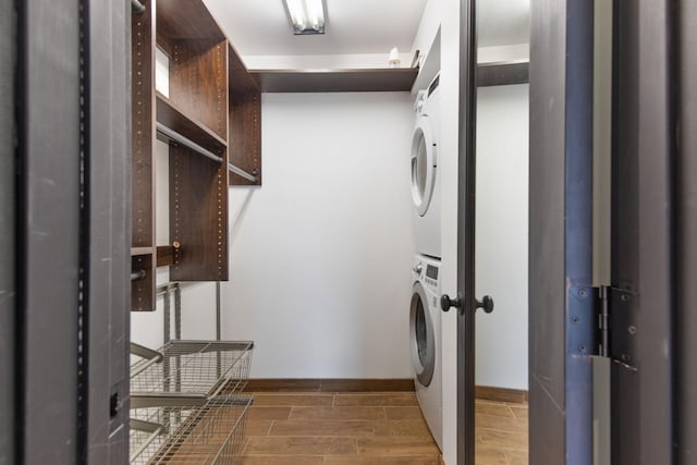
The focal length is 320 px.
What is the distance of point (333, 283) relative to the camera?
2479 millimetres

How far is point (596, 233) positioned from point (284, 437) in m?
1.99

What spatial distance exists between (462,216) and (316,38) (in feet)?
6.20

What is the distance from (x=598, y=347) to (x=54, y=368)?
764mm

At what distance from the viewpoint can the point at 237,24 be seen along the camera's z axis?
217 centimetres

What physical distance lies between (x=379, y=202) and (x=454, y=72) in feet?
3.90

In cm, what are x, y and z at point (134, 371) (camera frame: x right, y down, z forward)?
(-91, 59, 138)

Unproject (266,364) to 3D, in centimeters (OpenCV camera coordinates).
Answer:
(-63, 100, 247)

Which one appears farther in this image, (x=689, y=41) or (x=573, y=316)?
(x=573, y=316)

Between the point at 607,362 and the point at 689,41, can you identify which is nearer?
the point at 689,41

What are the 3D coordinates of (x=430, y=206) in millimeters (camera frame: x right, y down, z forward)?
(452, -144, 1781)

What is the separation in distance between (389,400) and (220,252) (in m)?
1.57

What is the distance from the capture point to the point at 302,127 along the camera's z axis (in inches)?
96.5

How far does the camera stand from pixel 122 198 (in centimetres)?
54

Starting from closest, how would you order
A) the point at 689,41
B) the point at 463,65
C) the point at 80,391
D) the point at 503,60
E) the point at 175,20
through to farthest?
the point at 689,41, the point at 80,391, the point at 503,60, the point at 463,65, the point at 175,20

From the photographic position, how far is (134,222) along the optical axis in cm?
113

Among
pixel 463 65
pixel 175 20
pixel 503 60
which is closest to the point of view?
pixel 503 60

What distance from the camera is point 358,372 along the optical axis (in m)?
2.46

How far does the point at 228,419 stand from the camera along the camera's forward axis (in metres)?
1.83

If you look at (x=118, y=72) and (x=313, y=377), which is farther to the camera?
(x=313, y=377)

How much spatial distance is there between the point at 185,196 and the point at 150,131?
2.23 feet

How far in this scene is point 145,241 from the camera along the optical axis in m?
1.14

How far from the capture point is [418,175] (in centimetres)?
214
